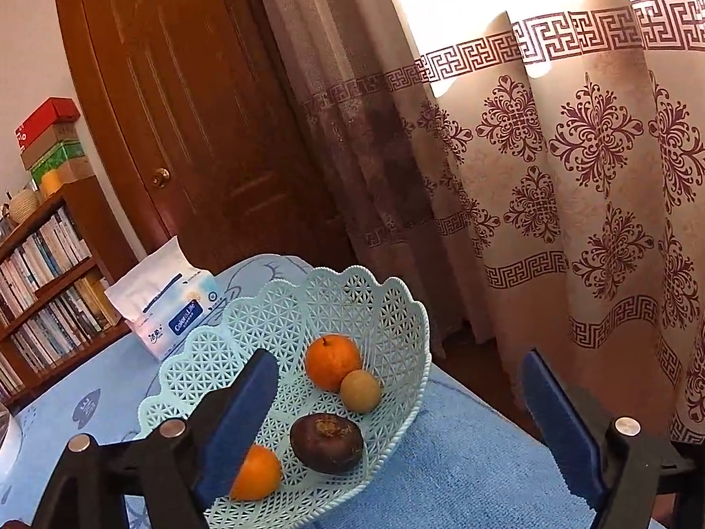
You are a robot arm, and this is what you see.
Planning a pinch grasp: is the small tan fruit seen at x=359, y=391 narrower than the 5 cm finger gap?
Yes
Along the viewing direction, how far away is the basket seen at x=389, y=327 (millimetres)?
245
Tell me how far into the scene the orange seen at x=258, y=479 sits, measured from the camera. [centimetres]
16.7
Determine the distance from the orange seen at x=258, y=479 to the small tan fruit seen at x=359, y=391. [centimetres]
8.4
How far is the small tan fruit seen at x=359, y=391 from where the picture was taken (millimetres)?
212
